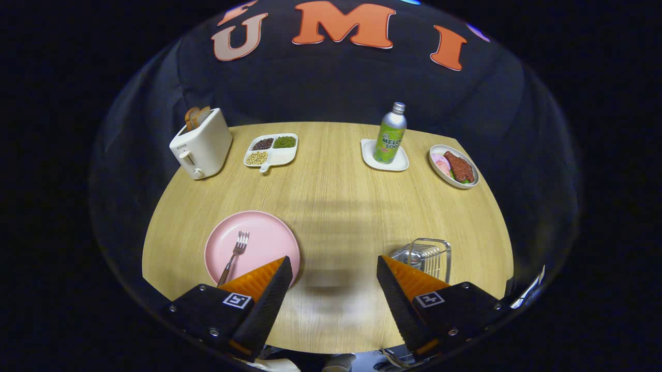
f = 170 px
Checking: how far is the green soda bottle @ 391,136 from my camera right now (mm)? 366 millimeters
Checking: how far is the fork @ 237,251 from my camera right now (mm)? 280 millimeters
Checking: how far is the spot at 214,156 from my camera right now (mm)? 384 millimeters
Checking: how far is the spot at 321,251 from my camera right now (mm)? 303 millimeters
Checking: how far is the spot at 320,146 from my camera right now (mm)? 507 millimeters
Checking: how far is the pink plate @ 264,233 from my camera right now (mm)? 314 millimeters
